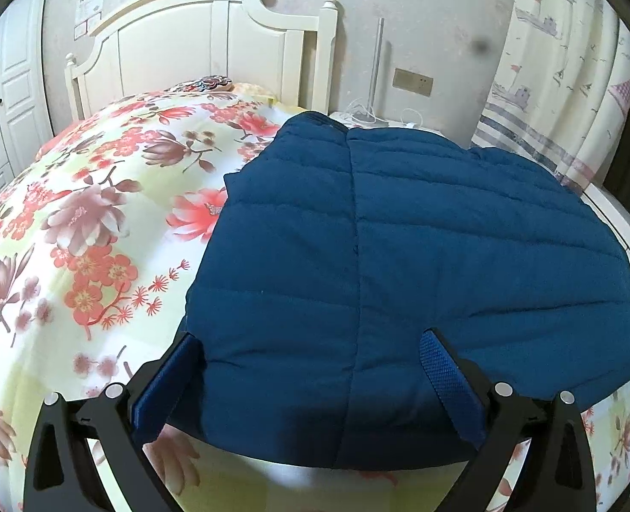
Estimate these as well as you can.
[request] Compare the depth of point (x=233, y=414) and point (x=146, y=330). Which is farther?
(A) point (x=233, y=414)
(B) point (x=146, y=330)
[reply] (B) point (x=146, y=330)
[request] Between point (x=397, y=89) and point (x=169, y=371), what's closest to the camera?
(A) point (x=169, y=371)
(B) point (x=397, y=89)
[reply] (A) point (x=169, y=371)
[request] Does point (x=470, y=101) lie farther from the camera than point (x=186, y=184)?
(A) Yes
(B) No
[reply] (A) Yes
